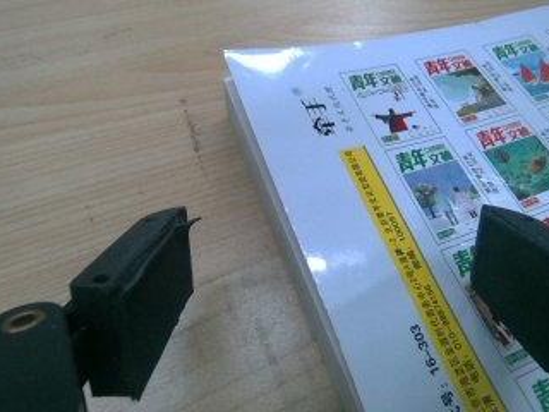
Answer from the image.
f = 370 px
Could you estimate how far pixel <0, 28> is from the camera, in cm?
18.4 centimetres
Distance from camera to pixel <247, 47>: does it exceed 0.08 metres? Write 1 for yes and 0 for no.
1
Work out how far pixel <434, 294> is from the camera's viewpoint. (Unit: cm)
9.8 centimetres
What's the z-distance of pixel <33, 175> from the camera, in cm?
14.3 centimetres
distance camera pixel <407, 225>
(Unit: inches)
4.2 inches
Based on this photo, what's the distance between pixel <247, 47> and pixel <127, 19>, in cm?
6.3 centimetres
